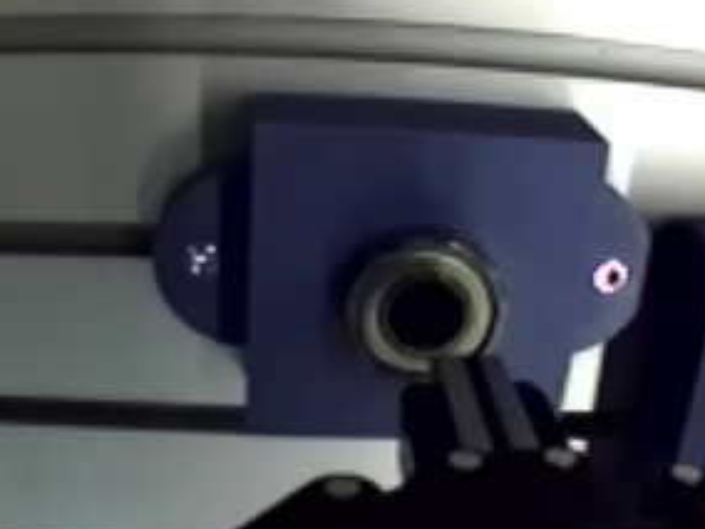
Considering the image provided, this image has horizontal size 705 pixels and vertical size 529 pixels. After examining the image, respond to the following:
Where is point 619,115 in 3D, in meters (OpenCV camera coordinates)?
(0.063, -0.035, 0.218)

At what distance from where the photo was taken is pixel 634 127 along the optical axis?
22.0 centimetres

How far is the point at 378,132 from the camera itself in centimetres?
19.2

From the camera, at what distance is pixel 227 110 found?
212 mm

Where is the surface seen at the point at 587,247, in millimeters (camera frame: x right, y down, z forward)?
(51, -4, 204)

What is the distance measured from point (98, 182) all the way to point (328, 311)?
62 mm

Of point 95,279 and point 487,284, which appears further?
point 95,279

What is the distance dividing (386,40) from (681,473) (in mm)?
120

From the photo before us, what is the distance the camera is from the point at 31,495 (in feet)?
0.830

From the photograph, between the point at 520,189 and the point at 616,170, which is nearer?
the point at 520,189

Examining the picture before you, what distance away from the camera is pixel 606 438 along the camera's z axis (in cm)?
25.0

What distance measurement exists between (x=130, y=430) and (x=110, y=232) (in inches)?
2.17

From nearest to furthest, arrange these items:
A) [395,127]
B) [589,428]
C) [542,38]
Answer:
[395,127] → [542,38] → [589,428]

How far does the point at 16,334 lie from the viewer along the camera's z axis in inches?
9.09

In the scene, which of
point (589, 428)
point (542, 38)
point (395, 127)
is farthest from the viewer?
point (589, 428)

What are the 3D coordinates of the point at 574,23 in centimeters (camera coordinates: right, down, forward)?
(5.0, -5.5, 20.7)

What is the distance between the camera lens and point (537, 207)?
200 mm

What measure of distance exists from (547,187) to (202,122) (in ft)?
0.255

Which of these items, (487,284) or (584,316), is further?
(584,316)

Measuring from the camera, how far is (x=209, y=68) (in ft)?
0.680

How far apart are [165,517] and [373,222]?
11.5 centimetres

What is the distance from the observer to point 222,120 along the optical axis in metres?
0.213
